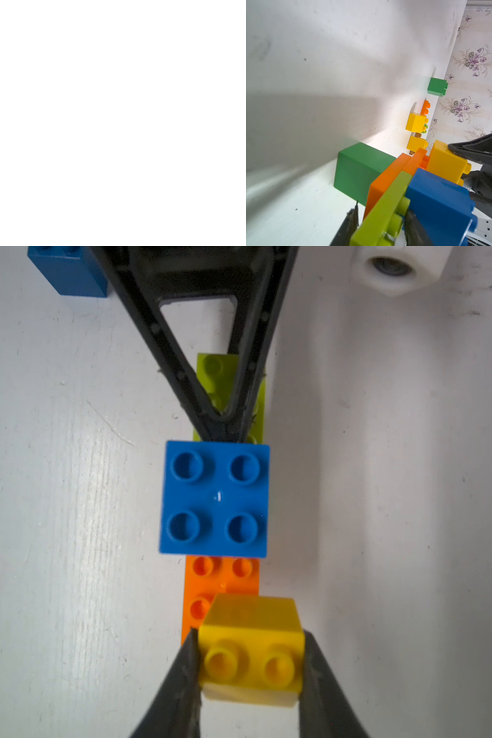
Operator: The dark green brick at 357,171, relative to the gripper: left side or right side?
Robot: left
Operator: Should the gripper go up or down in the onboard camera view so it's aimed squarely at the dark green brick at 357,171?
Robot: up
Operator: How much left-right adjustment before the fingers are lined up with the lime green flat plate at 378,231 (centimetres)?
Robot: left: 0.1
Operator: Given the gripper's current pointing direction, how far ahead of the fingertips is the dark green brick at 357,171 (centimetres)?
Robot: 2.7
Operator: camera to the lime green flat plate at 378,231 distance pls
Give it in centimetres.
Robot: 6.1
